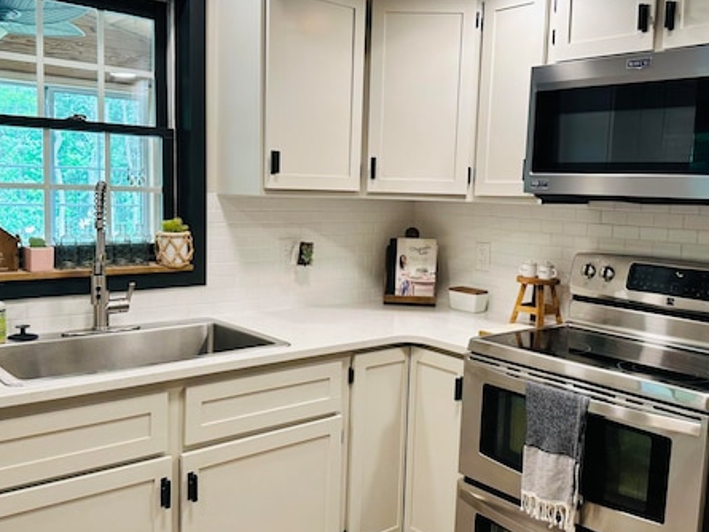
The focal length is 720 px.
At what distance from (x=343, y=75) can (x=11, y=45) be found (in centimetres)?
114

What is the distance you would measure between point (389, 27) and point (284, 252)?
3.23ft

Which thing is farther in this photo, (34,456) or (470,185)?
(470,185)

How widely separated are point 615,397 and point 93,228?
1843 mm

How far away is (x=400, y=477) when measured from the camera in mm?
2685

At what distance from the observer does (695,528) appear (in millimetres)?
1774

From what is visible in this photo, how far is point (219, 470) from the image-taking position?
2.16 metres

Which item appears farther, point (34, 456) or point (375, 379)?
point (375, 379)

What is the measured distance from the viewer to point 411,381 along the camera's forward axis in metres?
2.63

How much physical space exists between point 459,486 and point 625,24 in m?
1.58

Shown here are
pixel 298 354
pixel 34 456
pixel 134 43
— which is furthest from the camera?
pixel 134 43

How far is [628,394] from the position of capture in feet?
6.26

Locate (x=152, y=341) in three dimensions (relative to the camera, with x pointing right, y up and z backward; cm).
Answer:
(-72, -27, -254)

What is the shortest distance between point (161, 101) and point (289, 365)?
46.0 inches

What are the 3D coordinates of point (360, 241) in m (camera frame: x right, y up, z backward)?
(0.03, 0.11, -3.25)

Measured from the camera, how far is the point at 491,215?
3080 millimetres

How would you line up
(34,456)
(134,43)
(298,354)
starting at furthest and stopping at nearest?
(134,43), (298,354), (34,456)

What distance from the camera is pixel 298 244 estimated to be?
302cm

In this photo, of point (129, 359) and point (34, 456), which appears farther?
point (129, 359)

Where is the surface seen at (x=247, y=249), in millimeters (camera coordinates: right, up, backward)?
(-429, 67, -2892)

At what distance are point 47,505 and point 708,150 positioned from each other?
202 cm

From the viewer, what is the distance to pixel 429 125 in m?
2.79

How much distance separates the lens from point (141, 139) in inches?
107
